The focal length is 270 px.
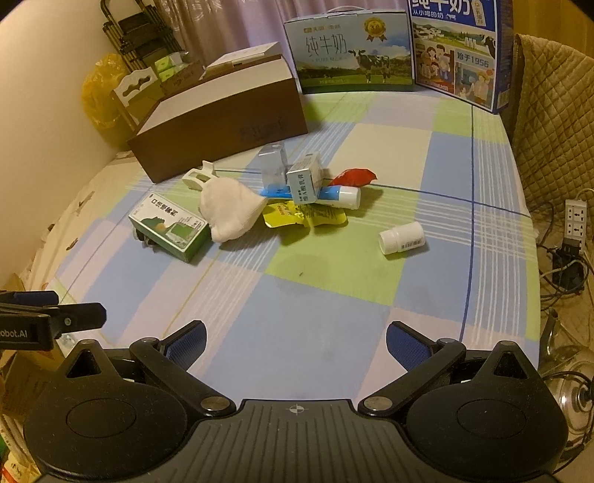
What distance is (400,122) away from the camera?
17.80 inches

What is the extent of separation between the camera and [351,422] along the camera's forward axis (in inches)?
2.01

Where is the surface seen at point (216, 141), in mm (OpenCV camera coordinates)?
(-151, -218, 475)

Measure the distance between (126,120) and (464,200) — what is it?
5.483ft

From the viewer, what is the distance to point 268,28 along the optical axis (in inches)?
49.08

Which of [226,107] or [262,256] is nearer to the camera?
[262,256]

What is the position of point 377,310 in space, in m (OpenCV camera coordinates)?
(0.079, 0.052, 0.261)

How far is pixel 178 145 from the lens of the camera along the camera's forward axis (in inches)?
18.26

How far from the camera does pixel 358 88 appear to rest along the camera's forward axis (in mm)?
561

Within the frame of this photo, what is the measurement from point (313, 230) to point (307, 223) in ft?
0.04

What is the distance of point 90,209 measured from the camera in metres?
1.16

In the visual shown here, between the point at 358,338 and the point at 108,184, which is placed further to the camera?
the point at 108,184

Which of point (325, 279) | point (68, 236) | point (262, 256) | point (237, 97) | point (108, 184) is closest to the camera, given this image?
point (325, 279)

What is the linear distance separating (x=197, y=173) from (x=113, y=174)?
129.7cm

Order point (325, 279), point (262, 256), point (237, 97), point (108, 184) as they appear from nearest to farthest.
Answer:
1. point (325, 279)
2. point (262, 256)
3. point (237, 97)
4. point (108, 184)

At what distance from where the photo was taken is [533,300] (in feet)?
0.70

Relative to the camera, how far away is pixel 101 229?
0.49m

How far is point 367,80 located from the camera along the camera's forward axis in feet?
1.76

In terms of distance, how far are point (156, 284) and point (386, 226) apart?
31.3cm

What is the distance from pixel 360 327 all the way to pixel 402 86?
0.56 m

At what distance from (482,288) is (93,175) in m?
2.04

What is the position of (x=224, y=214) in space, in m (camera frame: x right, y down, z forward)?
(-0.088, -0.052, 0.331)

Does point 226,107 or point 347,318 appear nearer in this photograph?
point 347,318
